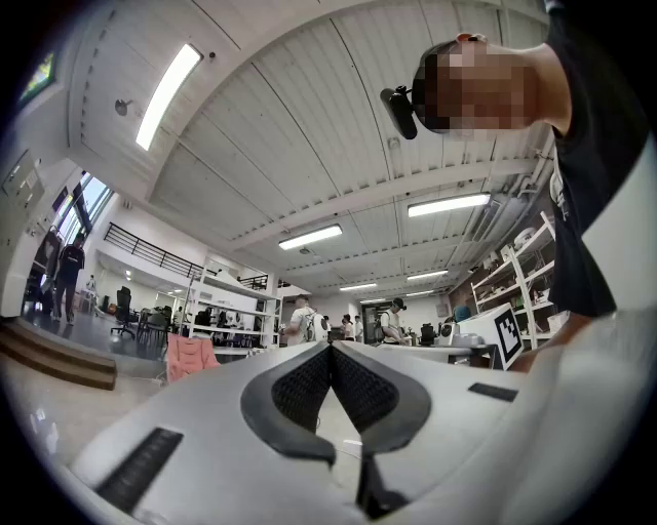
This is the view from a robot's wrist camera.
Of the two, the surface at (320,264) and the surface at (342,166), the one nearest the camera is the surface at (342,166).
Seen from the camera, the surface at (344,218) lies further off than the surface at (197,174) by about 1.06m.
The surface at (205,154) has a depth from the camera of 1.36m.
